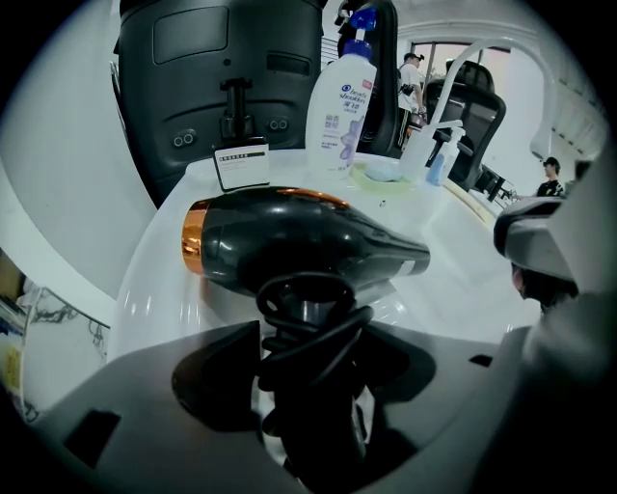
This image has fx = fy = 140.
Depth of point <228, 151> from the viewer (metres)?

0.139 metres from the camera.

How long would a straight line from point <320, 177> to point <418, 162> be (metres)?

I get 0.231 metres.

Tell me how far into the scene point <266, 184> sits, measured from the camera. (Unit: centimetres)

Close to 19.6 centimetres.

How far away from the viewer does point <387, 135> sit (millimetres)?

That's 404 millimetres.

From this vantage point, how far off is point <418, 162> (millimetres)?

About 243 millimetres.

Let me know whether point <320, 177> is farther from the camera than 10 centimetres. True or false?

True

